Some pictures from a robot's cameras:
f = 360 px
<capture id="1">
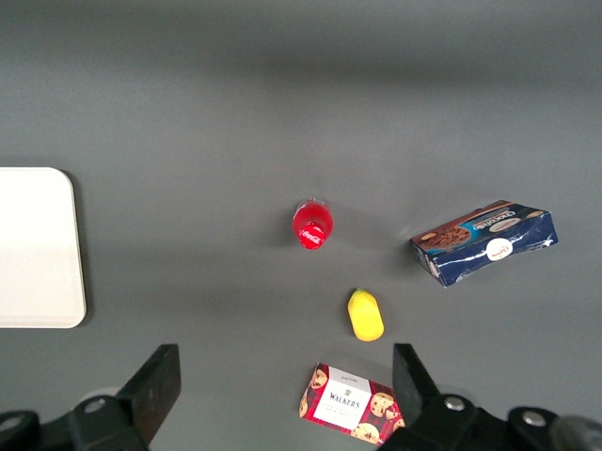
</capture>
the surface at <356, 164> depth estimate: 556 millimetres
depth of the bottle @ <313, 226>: 390 millimetres
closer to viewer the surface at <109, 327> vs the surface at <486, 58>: the surface at <486, 58>
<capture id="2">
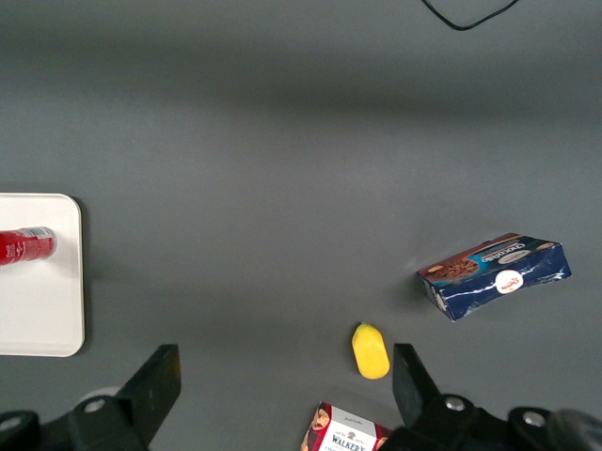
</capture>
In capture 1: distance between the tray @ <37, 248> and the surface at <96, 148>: 195 millimetres
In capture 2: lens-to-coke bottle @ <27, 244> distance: 517 millimetres
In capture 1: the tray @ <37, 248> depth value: 586 millimetres
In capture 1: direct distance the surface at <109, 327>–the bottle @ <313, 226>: 440 millimetres
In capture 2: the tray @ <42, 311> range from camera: 591 millimetres
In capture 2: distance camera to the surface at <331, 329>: 571 millimetres
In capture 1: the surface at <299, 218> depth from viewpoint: 440 millimetres
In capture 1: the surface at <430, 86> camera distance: 535 millimetres
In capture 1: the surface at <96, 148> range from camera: 559 millimetres
